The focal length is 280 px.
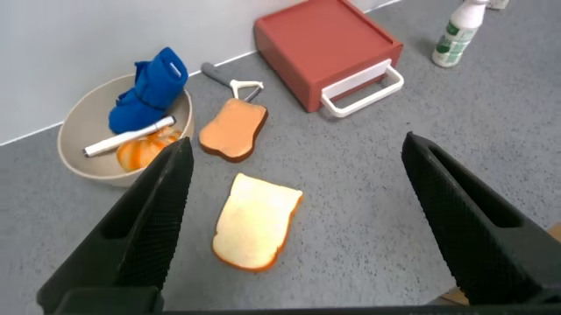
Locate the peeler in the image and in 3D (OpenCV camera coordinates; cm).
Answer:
(234, 85), at (-8.1, -14.2, 56.6)

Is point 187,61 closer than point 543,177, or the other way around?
point 543,177

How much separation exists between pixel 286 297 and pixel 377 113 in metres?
0.35

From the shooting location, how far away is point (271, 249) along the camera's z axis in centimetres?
38.5

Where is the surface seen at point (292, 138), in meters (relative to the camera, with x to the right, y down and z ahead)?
(0.031, -0.032, 0.504)

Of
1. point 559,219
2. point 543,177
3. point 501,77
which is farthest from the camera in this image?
point 501,77

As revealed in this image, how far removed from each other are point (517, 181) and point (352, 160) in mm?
254

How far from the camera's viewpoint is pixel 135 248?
0.07 meters

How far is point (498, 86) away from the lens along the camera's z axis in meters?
0.55

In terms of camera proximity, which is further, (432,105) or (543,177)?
(432,105)

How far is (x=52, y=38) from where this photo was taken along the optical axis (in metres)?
0.45

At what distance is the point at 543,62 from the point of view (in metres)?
0.57

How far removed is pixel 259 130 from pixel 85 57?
1.077 ft

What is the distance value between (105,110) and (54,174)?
0.15 metres

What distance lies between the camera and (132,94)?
444 millimetres

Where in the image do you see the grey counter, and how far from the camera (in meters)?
(351,210), 0.429 meters

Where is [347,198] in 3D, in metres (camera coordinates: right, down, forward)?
(0.112, 0.065, 0.439)

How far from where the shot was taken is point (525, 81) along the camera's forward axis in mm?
548

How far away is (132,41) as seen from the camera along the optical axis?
0.50 m
